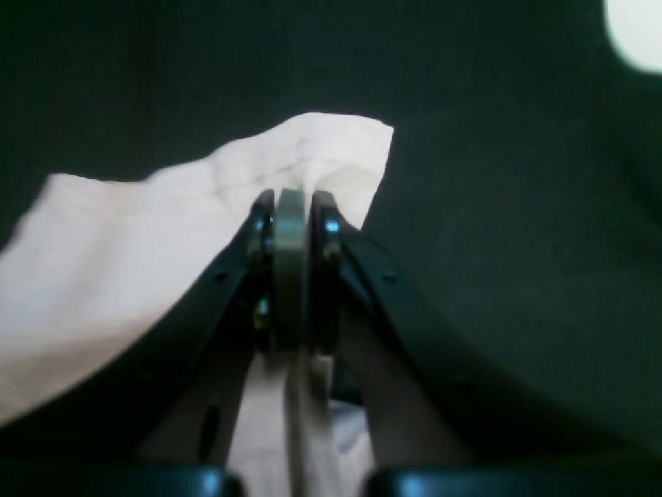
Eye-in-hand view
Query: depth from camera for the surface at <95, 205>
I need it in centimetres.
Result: About 16.5 cm
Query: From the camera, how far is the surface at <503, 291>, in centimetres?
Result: About 22.3 cm
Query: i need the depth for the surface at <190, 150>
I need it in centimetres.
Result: About 18.3 cm
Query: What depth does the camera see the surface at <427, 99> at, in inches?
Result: About 8.2 in
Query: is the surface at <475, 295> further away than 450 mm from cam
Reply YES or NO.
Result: NO
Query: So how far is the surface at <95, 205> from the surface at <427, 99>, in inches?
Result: About 6.9 in
